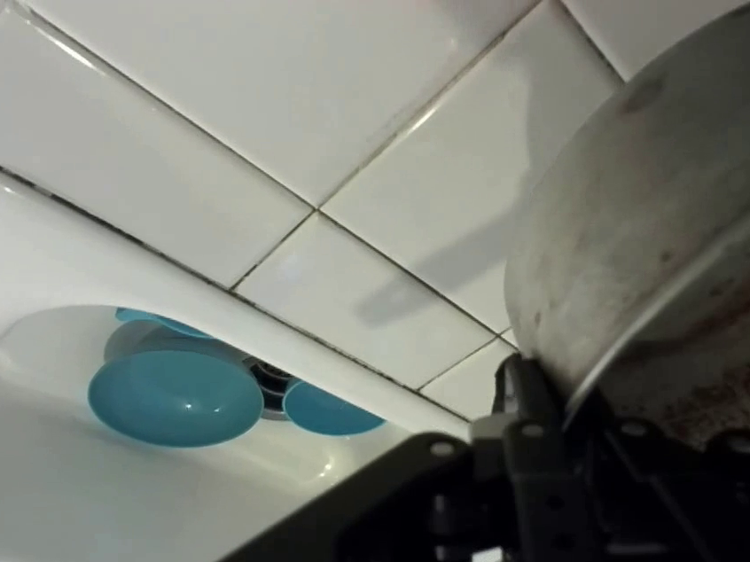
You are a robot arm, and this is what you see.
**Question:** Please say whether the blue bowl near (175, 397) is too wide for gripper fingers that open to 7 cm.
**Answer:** yes

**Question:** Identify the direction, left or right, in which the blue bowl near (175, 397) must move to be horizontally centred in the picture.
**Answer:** right

